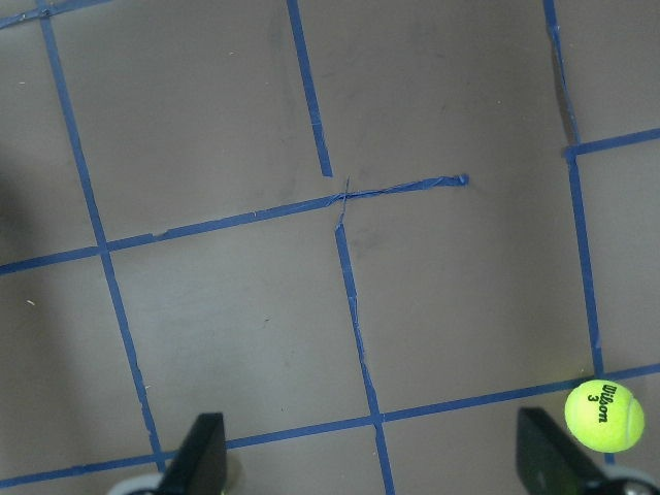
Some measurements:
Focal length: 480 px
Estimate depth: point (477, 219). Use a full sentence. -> Point (477, 219) sits 0.484 m from the camera.
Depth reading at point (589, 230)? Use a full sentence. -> From the lens, point (589, 230) is about 0.482 m away.
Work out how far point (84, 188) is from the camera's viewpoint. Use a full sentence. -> The z-distance from the camera to point (84, 188) is 0.492 m.
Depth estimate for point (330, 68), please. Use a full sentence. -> In camera coordinates, point (330, 68) has a depth of 0.468 m.
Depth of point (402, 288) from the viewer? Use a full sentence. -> The distance between the lens and point (402, 288) is 0.497 m.
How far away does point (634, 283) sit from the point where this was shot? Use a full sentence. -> Point (634, 283) lies at roughly 0.487 m from the camera.
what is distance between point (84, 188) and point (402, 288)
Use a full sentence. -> The direct distance between point (84, 188) and point (402, 288) works out to 0.343 m.
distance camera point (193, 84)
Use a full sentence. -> In this image, the depth of point (193, 84) is roughly 0.474 m.
